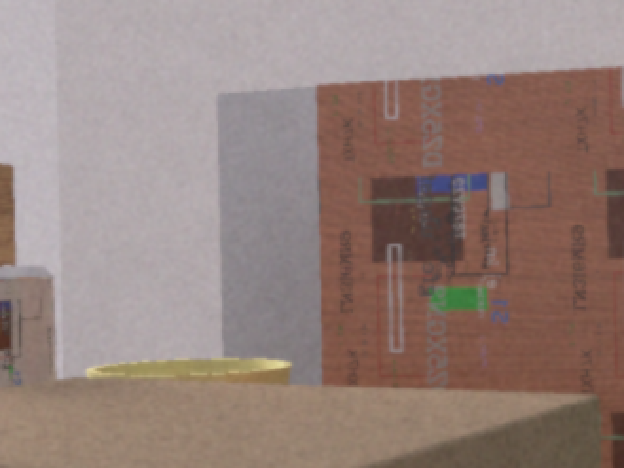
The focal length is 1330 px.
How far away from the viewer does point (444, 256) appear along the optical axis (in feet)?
1.537

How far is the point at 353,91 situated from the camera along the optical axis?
18.86 inches

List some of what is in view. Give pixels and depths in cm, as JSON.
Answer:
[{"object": "box", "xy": [585, 292], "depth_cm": 45.4}]

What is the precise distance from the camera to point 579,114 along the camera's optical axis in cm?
45.5

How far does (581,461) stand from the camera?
361 mm

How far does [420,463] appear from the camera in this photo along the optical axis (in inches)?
10.92

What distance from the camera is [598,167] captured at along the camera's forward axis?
45.3cm

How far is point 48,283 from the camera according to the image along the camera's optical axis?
1.704ft

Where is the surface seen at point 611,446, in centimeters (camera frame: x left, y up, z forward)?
(-10.2, -7.3, 45.0)

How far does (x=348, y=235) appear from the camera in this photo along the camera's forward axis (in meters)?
0.479

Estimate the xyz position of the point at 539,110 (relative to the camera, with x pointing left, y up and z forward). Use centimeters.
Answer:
(-7.9, 4.3, 45.9)
